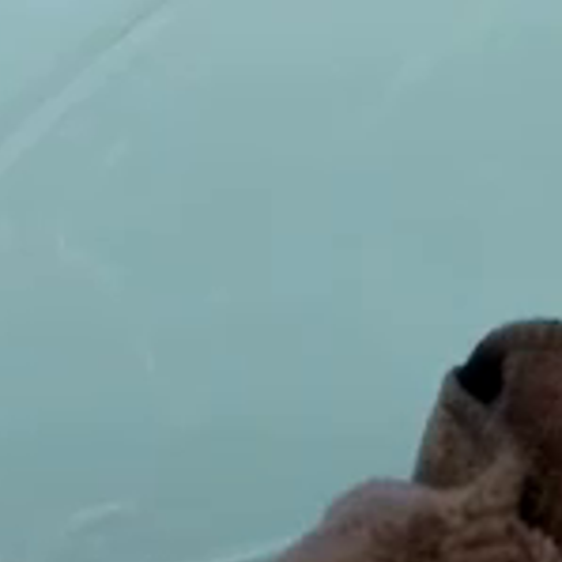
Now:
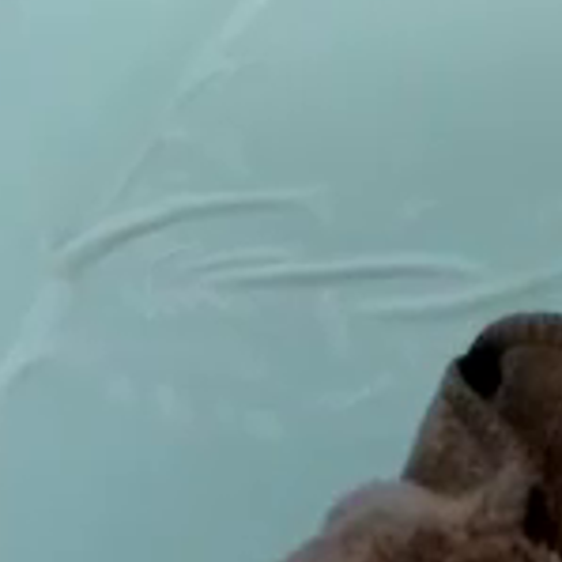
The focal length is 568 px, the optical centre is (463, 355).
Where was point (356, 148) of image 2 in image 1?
out of view
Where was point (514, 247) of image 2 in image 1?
out of view
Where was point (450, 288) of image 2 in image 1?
out of view
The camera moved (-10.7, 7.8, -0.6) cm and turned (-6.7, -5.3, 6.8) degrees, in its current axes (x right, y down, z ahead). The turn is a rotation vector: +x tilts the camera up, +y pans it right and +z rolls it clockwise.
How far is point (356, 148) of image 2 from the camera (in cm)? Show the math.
Same point in image 1: out of view, so can't triangulate
Depth ≈ 16.5 cm
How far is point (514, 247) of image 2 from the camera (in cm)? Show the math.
Same point in image 1: out of view, so can't triangulate
Depth ≈ 14.2 cm
